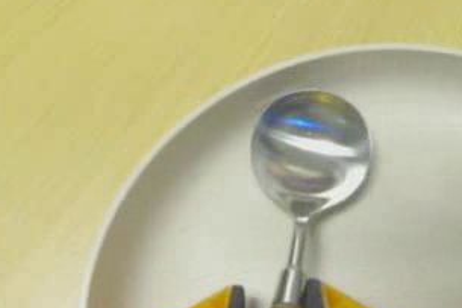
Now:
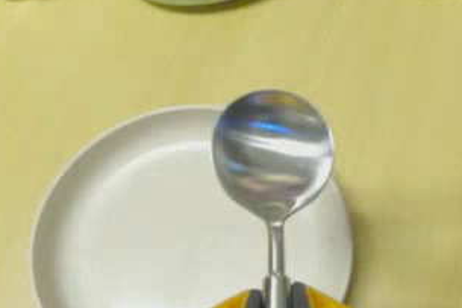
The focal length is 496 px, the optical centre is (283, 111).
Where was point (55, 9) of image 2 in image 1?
out of view
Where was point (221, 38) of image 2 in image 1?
out of view
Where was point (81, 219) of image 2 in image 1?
[176, 223]
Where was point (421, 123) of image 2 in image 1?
out of view
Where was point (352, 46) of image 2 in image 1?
out of view
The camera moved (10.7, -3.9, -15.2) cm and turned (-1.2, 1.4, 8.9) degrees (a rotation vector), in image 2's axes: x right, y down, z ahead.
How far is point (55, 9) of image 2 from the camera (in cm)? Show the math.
Match in image 1: out of view, so can't triangulate
Depth by eye ~ 48.7 cm
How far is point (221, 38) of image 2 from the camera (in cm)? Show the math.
Match in image 1: out of view, so can't triangulate
Depth by eye ~ 43.1 cm
